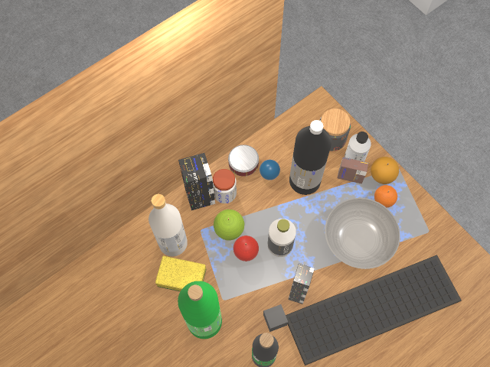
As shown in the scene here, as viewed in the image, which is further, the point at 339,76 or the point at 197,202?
the point at 339,76

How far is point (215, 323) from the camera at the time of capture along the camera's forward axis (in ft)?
4.651

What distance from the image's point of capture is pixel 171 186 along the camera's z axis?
2181 millimetres

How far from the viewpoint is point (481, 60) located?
2687 millimetres

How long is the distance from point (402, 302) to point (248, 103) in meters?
0.877

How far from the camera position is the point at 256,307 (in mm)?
1552

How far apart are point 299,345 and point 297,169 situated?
1.447ft

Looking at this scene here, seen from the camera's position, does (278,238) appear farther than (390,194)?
No

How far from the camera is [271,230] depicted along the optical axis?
1.512 meters

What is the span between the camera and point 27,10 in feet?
9.200

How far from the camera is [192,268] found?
1.554 m

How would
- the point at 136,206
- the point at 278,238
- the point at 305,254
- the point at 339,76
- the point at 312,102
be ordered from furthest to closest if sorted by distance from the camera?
the point at 339,76
the point at 136,206
the point at 312,102
the point at 305,254
the point at 278,238

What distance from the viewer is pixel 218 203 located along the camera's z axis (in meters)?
1.667

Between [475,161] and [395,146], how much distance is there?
329 mm

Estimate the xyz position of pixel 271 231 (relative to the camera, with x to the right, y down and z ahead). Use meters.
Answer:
(0.066, 0.119, 1.511)

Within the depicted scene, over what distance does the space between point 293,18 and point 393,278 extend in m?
1.583

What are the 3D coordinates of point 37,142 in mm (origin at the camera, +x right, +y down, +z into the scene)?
(-501, -99, 1466)

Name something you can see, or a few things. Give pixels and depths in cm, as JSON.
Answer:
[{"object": "sponge", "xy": [178, 273], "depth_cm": 155.0}, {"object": "bottle", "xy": [200, 309], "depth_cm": 128.6}]
